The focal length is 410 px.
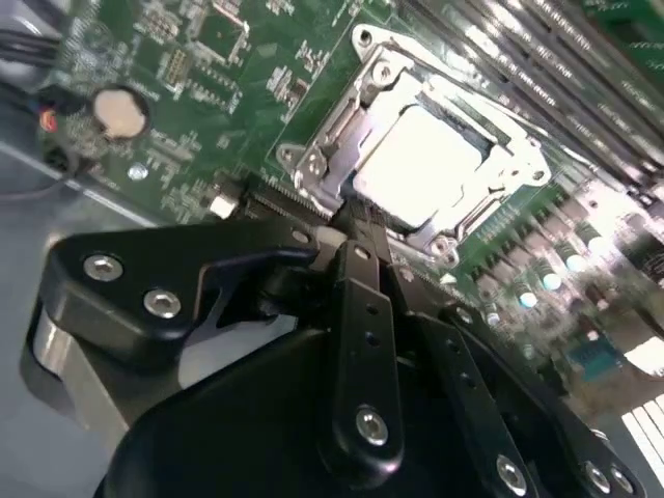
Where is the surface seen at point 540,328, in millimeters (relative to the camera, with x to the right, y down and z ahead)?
(116, 45, 227)

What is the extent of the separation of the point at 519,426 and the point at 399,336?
1.31 inches

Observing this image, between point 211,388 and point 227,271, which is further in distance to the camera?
point 227,271

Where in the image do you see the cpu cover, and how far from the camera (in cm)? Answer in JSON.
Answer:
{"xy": [498, 150], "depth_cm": 16.6}

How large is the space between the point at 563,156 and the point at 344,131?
0.305 feet

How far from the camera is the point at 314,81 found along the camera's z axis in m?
0.161

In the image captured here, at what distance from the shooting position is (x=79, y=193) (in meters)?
0.183

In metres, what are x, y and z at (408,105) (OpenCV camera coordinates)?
(0.030, -0.055, 0.159)

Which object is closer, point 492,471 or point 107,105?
point 492,471

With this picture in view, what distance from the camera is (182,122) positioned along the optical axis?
17.3 centimetres

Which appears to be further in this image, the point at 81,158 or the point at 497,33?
the point at 81,158

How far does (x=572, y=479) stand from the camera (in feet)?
0.249

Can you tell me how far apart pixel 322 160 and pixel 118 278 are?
0.379 feet

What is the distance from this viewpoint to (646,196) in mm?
166

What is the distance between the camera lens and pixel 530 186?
18.0 centimetres

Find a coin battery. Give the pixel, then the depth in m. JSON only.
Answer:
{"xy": [116, 112], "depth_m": 0.166}

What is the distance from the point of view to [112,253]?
0.075 meters

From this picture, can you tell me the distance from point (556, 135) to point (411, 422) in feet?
0.470

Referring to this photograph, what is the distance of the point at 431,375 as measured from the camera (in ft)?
0.279
